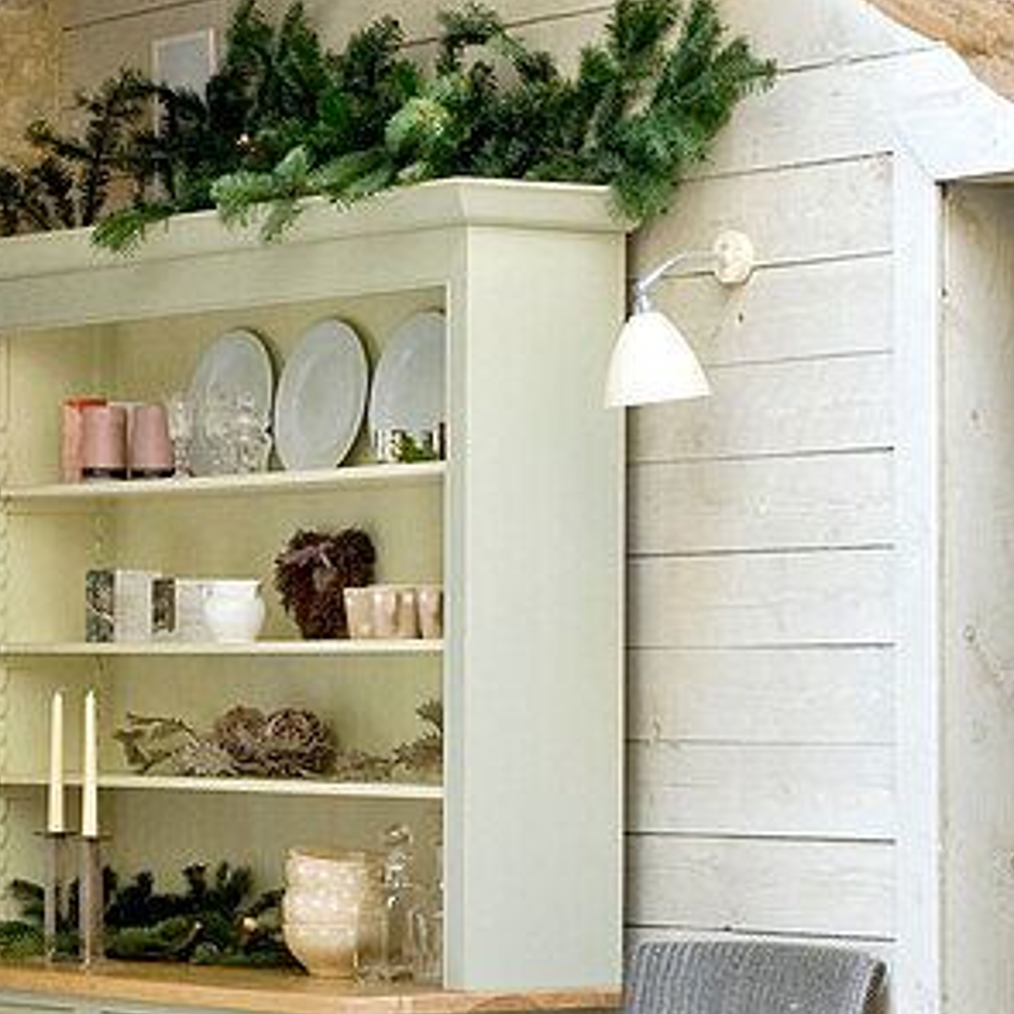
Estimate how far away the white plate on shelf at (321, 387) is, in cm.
704.7
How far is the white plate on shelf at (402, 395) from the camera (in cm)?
679.7
